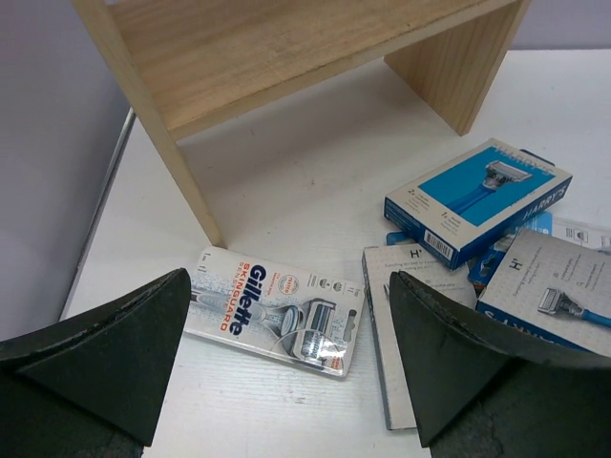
### Estimate how far the blister pack sits to the left or right of the gripper tips.
0.026 m left

### Compute the distance along the gripper's forward axis from the finger tips to the blister pack.
0.115 m

